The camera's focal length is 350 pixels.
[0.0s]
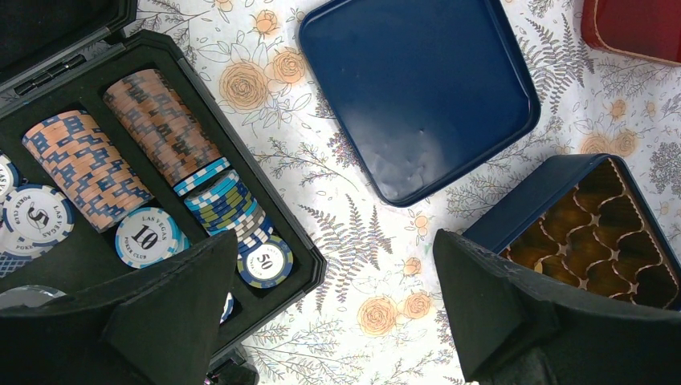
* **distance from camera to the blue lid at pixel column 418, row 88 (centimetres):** 31.6
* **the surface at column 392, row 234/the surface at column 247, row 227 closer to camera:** surface at column 247, row 227
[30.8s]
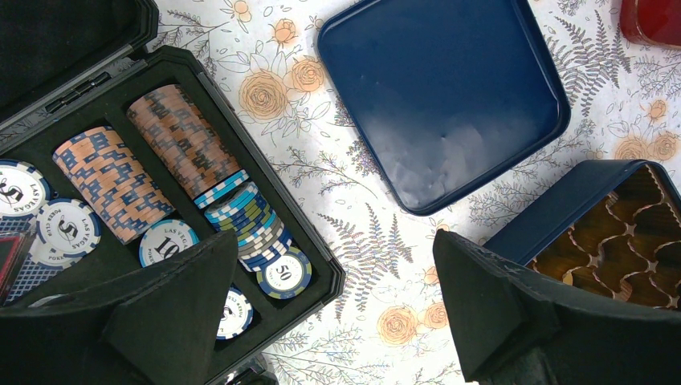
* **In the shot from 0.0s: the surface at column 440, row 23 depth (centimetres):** 31.7
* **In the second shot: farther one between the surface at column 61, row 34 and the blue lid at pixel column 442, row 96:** blue lid at pixel column 442, row 96
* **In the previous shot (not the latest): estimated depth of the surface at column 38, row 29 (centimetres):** 21.1
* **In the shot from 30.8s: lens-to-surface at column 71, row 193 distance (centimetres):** 22.0
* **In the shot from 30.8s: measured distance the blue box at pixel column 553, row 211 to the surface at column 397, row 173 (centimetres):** 14.0
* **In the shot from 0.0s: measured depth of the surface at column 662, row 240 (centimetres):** 32.4
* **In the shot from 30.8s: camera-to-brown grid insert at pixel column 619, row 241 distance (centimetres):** 31.3
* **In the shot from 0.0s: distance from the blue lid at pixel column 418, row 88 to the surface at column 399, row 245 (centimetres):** 14.6
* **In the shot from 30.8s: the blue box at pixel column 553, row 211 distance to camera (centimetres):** 30.0
